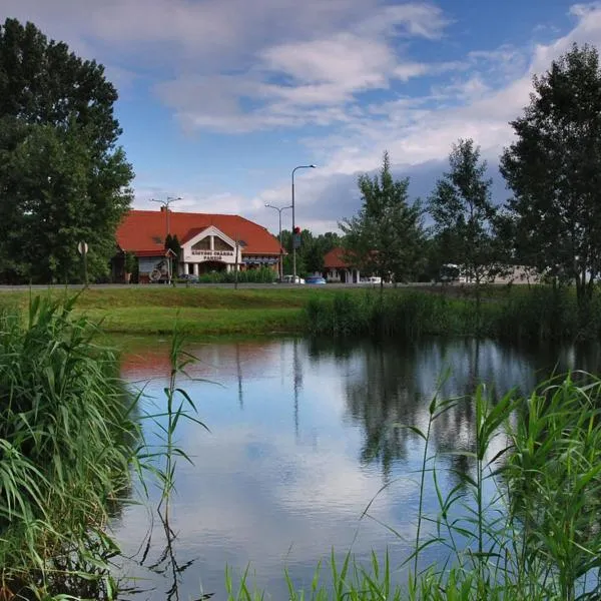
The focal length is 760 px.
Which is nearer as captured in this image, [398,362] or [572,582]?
[572,582]

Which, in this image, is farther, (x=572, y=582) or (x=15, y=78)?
(x=15, y=78)

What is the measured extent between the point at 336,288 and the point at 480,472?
34533mm

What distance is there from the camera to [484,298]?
26.4 meters

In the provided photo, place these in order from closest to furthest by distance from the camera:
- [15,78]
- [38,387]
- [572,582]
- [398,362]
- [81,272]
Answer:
1. [572,582]
2. [38,387]
3. [398,362]
4. [81,272]
5. [15,78]

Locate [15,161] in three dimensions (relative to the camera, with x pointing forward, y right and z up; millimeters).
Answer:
(37906, -14133, 6880)

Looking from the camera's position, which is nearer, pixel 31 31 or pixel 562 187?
pixel 562 187

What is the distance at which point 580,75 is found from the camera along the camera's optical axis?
23.3 meters

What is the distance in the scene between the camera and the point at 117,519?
21.0 feet

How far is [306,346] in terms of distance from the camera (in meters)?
21.5

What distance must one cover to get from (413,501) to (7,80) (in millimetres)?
44292

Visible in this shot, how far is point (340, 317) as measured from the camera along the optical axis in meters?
25.0

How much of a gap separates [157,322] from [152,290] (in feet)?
27.5

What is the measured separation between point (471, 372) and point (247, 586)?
1117 cm

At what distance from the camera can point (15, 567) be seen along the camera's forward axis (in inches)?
191

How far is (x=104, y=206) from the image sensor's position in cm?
3784

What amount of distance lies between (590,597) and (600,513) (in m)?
0.61

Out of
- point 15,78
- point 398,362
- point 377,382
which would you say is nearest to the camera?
point 377,382

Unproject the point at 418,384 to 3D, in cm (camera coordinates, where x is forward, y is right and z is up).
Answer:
(1391, 214, -152)

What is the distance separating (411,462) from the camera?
326 inches

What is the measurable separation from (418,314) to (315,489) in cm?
1756

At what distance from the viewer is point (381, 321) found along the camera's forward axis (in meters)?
24.8

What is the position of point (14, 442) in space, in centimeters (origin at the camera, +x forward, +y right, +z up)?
(486, -182, -90)
